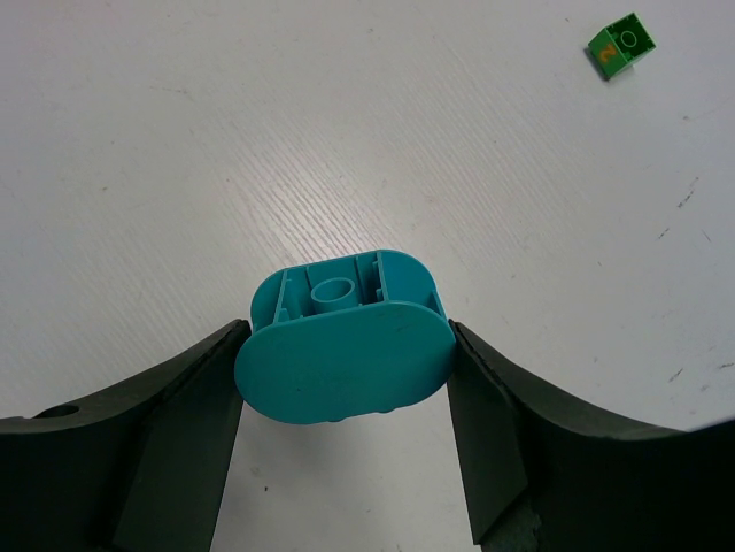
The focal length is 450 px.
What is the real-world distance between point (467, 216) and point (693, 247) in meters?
0.18

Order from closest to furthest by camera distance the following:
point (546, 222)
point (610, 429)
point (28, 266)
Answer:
point (610, 429), point (28, 266), point (546, 222)

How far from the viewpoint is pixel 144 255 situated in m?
0.27

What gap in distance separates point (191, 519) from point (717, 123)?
453mm

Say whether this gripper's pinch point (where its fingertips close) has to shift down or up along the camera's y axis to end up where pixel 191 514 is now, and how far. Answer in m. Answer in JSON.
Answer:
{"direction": "down", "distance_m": 0.034}

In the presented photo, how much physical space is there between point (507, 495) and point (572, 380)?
24.8cm

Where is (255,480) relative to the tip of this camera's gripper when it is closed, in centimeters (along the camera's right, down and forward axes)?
(-5.9, 9.7, 10.9)

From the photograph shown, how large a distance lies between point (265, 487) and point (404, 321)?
0.624 feet

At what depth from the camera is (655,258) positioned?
331mm

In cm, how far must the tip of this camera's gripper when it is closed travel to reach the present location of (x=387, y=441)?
15.1

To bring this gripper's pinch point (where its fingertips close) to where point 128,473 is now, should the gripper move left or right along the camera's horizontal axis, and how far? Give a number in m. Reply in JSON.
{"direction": "left", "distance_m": 0.033}

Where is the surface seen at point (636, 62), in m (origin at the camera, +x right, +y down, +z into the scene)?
(0.214, -0.175, 0.354)

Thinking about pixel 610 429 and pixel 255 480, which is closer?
pixel 610 429

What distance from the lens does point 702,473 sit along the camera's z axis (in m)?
0.04

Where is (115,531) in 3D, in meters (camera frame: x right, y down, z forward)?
(-0.041, 0.041, 0.072)

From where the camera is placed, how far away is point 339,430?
0.890ft

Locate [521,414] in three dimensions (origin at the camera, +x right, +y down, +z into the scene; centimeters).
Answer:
(2.7, 2.3, 7.8)

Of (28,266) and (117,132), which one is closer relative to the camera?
(28,266)

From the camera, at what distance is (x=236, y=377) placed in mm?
125

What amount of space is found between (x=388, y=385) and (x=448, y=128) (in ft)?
0.78

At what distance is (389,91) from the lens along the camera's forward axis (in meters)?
0.31

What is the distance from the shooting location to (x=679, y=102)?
356mm

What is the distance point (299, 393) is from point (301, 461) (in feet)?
0.51

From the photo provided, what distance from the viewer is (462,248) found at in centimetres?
30.4

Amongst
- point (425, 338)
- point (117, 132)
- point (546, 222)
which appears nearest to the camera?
point (425, 338)

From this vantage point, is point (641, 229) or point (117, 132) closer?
point (117, 132)

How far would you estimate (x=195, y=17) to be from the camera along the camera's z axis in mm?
294
